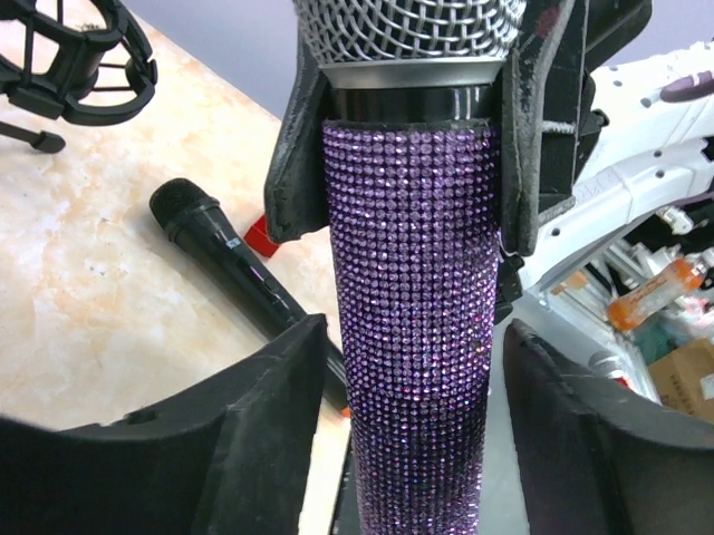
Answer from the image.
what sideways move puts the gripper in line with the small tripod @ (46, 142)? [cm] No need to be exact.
Around 28 cm to the left.

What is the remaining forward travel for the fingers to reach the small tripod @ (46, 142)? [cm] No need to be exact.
Approximately 23 cm.

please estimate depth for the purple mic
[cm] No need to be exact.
9 cm.

